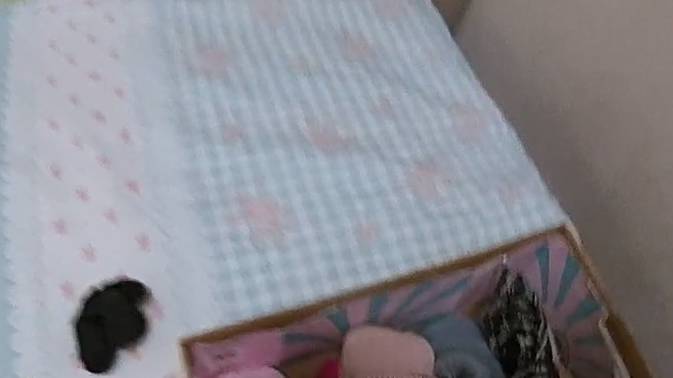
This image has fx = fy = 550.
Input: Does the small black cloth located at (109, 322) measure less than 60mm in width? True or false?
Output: True.
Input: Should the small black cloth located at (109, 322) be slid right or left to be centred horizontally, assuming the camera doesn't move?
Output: right
